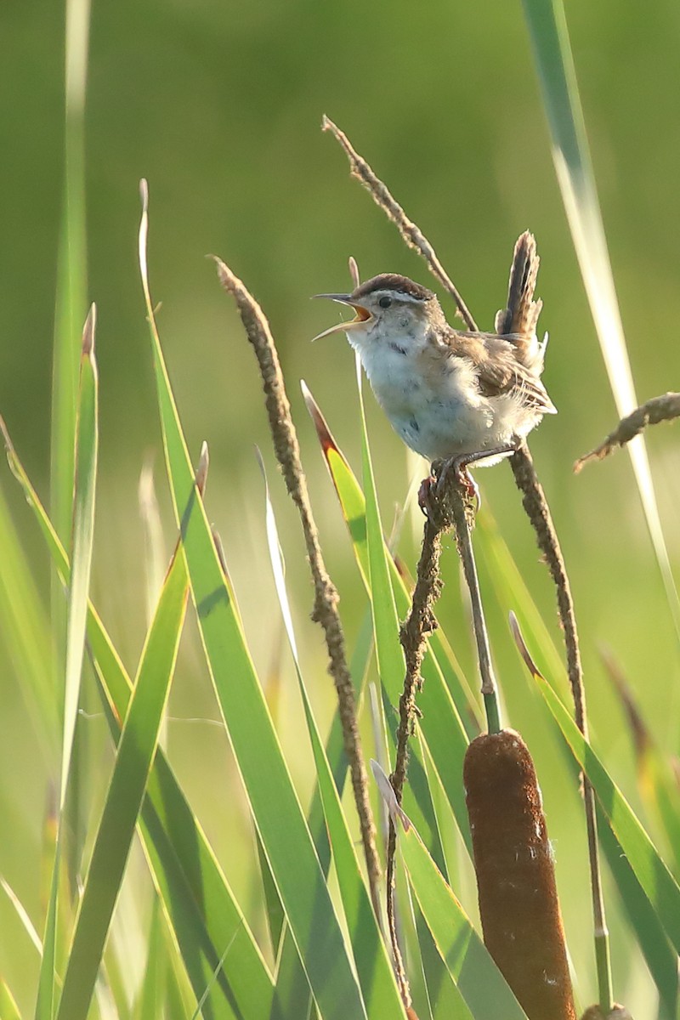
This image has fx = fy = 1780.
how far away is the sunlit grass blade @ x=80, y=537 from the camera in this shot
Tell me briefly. Close to 49.3cm.
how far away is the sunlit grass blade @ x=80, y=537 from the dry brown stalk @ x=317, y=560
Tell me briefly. approx 6.6cm
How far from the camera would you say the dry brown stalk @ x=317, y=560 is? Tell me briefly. About 49.4cm.
